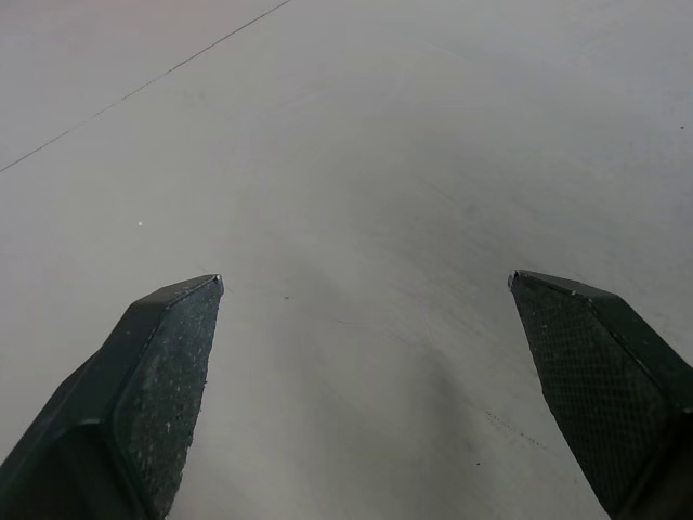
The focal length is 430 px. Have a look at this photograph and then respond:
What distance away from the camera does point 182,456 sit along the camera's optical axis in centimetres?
7.3

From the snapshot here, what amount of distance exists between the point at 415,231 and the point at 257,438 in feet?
0.283

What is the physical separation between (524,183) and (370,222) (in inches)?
2.35

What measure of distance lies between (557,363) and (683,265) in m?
0.088

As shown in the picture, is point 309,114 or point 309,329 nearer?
point 309,329

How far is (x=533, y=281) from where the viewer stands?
89mm

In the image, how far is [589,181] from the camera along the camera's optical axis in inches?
6.09

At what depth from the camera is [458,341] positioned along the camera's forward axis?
5.14 inches

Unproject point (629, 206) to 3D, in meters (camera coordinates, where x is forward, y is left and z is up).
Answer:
(0.147, -0.100, 0.019)

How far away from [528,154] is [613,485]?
0.128 metres

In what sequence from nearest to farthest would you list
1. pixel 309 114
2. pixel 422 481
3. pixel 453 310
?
pixel 422 481 < pixel 453 310 < pixel 309 114

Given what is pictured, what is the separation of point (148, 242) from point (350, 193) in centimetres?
8.1

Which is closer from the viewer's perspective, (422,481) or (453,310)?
(422,481)

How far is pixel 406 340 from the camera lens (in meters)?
0.133

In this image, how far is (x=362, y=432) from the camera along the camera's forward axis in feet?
0.393

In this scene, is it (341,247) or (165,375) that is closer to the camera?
(165,375)

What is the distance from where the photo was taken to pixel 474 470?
110mm

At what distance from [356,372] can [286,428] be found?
26 mm

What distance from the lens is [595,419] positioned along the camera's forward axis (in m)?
0.070

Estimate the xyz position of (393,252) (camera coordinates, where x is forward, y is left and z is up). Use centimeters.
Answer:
(15.1, -1.7, 0.2)

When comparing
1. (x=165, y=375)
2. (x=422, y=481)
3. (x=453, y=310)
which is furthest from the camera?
(x=453, y=310)

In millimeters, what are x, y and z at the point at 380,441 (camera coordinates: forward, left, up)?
(118, -9, -51)

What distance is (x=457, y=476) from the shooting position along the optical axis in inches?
4.34
